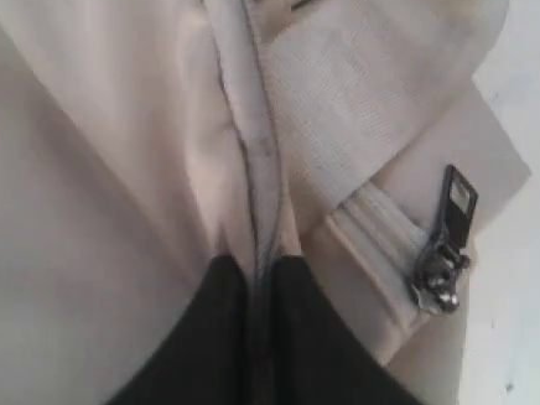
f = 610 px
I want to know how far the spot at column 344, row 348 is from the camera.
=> 9 centimeters.
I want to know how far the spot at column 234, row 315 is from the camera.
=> 10 centimeters.
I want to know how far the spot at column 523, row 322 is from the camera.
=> 27 centimeters.
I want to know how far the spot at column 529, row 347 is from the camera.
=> 28 centimeters.
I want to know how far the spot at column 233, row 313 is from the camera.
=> 10 centimeters.
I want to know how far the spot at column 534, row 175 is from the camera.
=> 26 centimeters.
